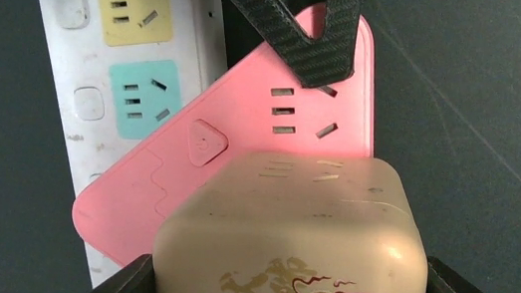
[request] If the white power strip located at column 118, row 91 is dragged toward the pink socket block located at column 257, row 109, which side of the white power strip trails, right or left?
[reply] Left.
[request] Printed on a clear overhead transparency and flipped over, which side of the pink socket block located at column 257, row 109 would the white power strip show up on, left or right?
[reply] Right.
